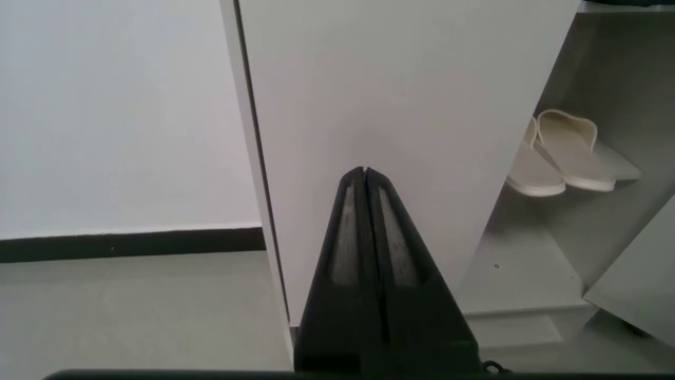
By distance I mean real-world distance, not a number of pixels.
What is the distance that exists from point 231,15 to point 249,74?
0.043 metres

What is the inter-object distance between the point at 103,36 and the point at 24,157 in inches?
12.19

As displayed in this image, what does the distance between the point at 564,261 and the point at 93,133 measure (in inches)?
34.85

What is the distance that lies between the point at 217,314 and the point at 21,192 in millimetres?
455

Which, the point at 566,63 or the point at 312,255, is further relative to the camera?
the point at 566,63

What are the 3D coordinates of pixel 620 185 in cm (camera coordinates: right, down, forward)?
(42.5, -1.4, 51.5)

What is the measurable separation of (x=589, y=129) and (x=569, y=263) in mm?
263

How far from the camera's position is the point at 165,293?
74.6cm

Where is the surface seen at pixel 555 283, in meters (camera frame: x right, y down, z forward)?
(0.387, 0.157, 0.609)

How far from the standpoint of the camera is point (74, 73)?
21.40 inches

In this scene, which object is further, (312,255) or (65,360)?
(65,360)

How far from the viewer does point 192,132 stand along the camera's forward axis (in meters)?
0.622

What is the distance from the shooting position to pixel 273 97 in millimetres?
279

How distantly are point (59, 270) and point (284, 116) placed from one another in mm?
800

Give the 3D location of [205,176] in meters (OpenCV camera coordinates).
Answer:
(-0.260, -0.035, 0.688)

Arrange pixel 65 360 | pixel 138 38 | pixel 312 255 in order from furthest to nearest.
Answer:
pixel 65 360 > pixel 138 38 > pixel 312 255

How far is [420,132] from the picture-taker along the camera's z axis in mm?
318

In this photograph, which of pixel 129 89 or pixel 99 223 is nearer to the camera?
pixel 129 89

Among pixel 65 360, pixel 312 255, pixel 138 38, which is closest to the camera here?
pixel 312 255

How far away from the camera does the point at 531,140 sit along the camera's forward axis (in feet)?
1.652

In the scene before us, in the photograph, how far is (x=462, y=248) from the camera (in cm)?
44.2

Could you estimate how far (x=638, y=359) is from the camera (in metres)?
0.676

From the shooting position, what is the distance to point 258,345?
0.672m
